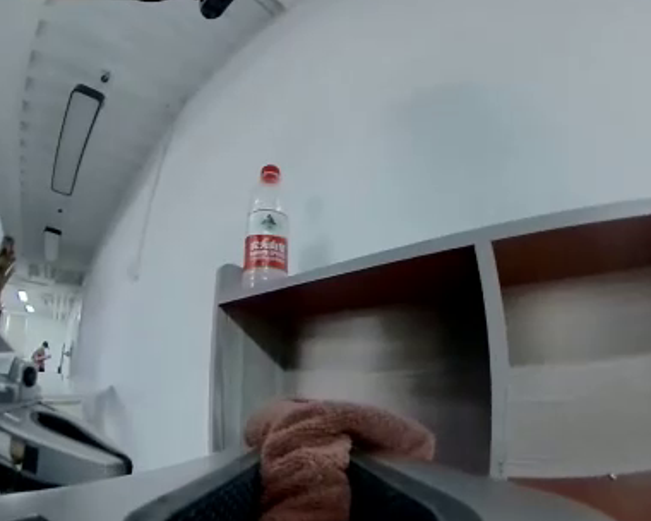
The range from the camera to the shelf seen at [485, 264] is 16.3 centimeters.
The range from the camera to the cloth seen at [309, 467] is 7.2 centimeters.
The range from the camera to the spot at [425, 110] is 40.5 centimeters.
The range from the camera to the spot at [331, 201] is 45.7 centimeters.
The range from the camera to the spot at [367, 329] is 33.3 centimeters.
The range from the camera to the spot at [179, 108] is 161.6 centimeters.
